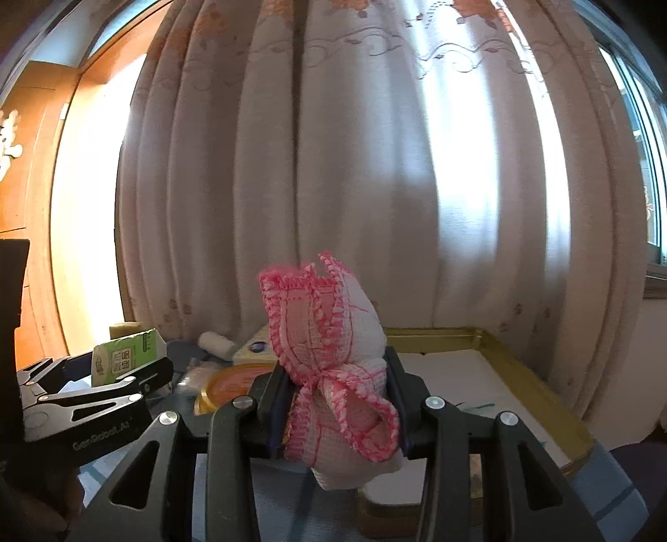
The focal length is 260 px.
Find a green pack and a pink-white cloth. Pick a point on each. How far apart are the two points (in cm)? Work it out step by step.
Green pack: pixel (146, 350), depth ≈ 14.9 cm
Pink-white cloth: pixel (325, 330), depth ≈ 9.7 cm
Gap across the image ≈ 13.9 cm
Depth gap = 14.9 − 9.7 = 5.2 cm
Total distance = √(gap across the image² + depth gap²) = √(13.9² + 5.2²) = 14.8 cm
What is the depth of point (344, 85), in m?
0.280
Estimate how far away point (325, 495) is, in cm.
15.6
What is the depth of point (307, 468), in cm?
18.3
